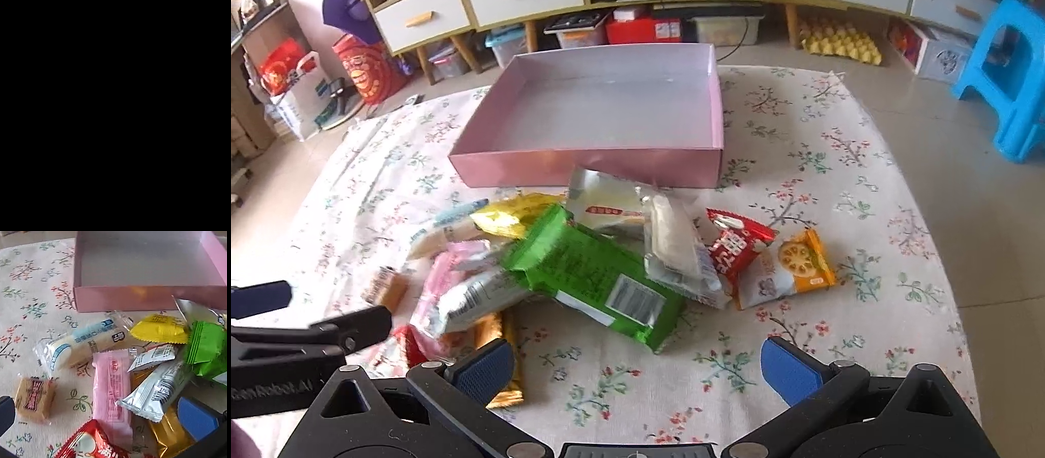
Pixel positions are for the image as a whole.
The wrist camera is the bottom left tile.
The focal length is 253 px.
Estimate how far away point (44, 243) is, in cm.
45.7
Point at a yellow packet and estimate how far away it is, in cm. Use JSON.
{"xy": [161, 329], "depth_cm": 24.8}
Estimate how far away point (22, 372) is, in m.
0.29
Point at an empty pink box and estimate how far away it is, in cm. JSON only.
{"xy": [161, 300], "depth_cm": 32.4}
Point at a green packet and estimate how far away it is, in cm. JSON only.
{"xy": [224, 360], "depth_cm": 21.4}
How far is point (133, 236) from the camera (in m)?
0.45
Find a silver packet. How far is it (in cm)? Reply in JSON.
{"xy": [158, 390], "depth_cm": 21.3}
